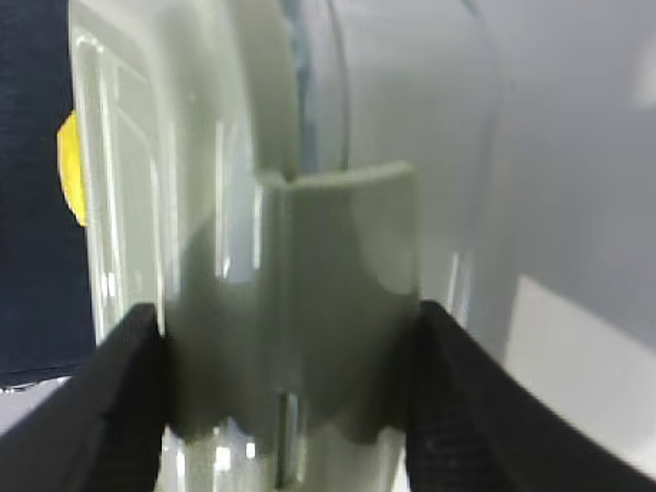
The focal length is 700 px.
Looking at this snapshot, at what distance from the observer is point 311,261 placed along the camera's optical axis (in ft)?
0.279

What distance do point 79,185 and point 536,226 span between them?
237 mm

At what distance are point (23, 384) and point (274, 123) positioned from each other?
14.28 inches

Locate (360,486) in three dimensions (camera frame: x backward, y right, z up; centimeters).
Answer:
(-10.5, 0.5, -3.5)

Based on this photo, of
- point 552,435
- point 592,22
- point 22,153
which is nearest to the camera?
point 552,435

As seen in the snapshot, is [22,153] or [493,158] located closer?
[493,158]

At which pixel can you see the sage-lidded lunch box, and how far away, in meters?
(257,172), 0.082 meters

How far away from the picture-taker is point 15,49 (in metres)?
0.375

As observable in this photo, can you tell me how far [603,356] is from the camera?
0.121m

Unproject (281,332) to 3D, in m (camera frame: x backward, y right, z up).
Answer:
(-0.088, -0.006, -0.011)

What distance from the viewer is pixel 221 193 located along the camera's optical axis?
0.289 ft

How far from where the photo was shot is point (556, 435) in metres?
0.082

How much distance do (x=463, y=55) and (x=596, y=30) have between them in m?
0.029

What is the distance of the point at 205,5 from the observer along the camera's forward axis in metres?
0.087

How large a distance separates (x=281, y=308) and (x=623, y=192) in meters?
0.059

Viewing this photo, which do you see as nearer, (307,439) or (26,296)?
(307,439)

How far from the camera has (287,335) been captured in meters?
0.088

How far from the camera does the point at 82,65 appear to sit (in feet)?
0.469
